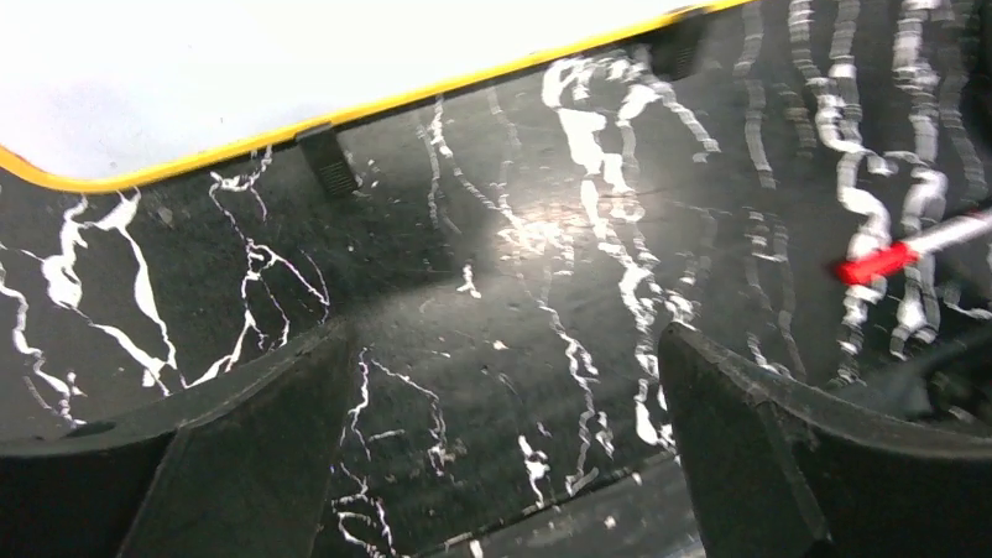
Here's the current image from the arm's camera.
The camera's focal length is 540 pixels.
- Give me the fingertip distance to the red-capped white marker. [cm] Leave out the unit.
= 30.6
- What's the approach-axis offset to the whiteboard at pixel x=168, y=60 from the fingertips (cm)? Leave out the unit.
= 5.6
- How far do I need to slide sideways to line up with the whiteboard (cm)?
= 9.4 left
